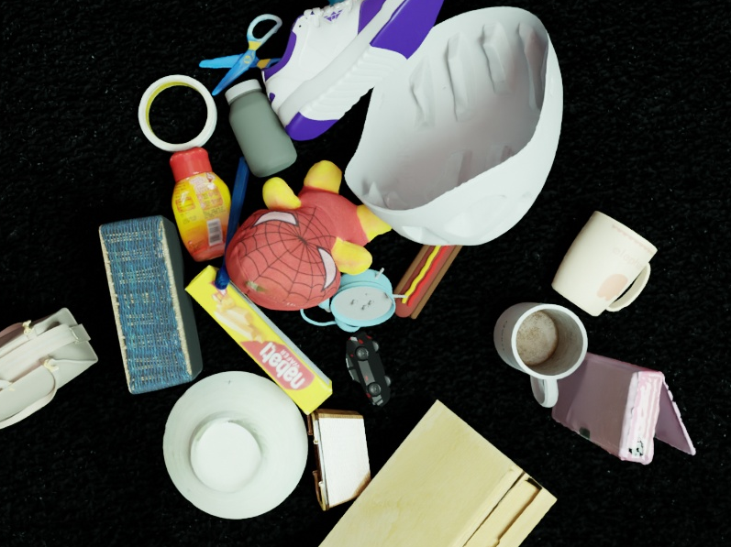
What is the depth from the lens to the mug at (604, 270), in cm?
99.1
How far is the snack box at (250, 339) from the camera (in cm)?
98.2
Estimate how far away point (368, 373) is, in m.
0.987
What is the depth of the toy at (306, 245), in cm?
94.2
